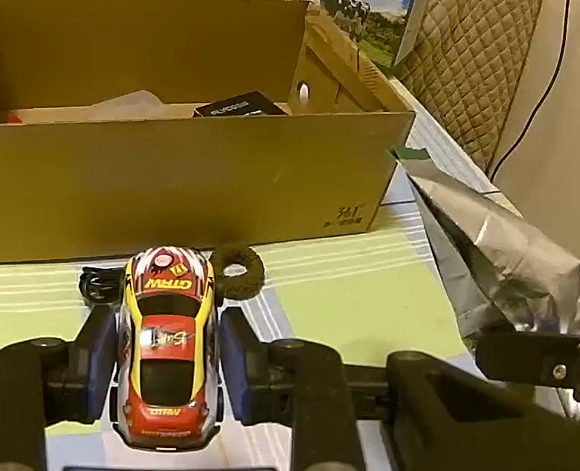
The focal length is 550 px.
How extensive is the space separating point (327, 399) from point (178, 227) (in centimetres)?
33.4

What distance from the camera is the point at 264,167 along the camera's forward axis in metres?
0.391

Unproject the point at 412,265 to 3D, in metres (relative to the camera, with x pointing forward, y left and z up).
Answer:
(0.483, -0.110, -0.027)

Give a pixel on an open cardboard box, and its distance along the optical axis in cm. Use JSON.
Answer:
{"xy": [178, 175], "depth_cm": 36.8}

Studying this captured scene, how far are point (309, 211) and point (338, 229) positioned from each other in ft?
0.145

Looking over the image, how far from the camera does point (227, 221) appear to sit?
420 mm

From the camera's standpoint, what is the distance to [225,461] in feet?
1.035

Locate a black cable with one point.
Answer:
(99, 288)

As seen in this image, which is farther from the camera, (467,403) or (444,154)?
(444,154)

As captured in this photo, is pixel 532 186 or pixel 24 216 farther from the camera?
pixel 532 186

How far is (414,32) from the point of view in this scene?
0.749m

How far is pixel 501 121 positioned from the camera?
112.4 centimetres

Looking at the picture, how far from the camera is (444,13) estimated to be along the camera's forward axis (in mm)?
893

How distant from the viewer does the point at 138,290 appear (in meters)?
0.152

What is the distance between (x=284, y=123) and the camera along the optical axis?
368mm

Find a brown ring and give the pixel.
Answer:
[238, 269]

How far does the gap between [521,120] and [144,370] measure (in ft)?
3.774

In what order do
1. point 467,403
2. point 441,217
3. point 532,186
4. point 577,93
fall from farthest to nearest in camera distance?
point 532,186
point 577,93
point 441,217
point 467,403

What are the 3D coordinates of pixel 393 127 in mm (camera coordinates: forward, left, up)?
(412, -81, 80)

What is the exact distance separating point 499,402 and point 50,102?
535 mm
